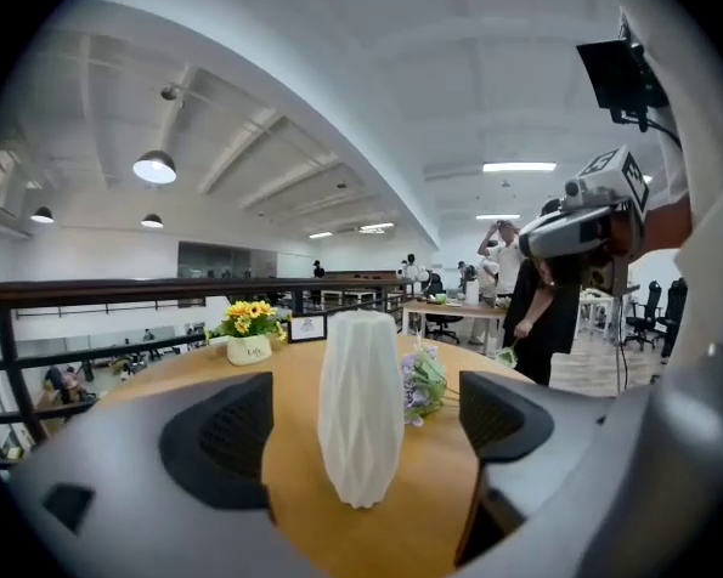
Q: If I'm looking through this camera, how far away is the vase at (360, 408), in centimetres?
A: 11.1 centimetres.
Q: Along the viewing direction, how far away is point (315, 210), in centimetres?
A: 507.1 centimetres.
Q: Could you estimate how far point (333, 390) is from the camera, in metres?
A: 0.115 metres.
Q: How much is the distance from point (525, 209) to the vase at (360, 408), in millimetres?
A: 6602 millimetres.
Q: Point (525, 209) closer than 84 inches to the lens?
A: No.
